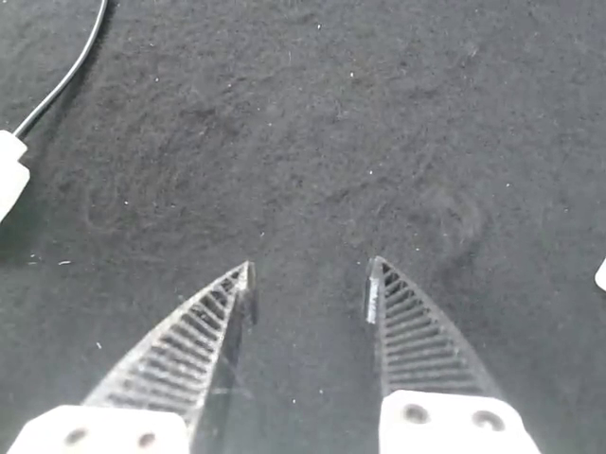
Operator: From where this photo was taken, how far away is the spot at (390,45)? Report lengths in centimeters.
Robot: 19.5
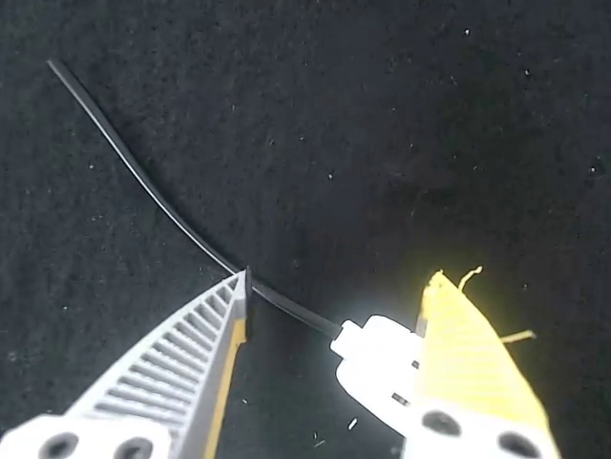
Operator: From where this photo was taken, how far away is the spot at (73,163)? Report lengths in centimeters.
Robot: 14.9
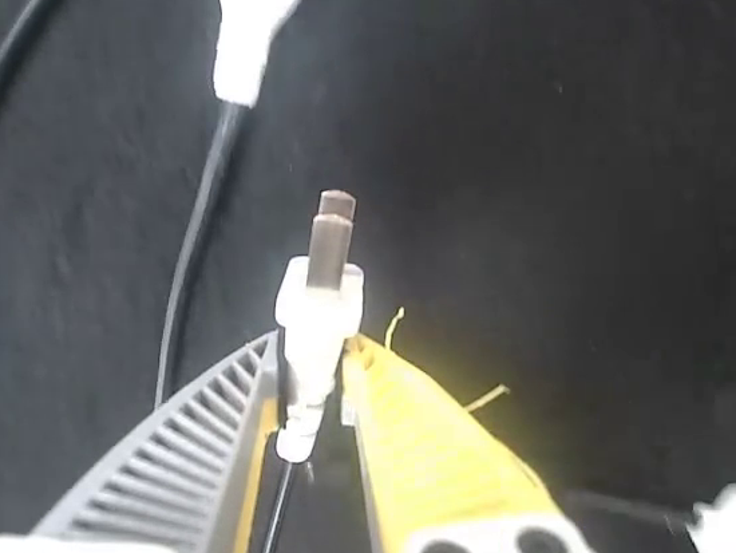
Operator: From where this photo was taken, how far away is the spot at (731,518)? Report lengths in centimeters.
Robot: 19.2
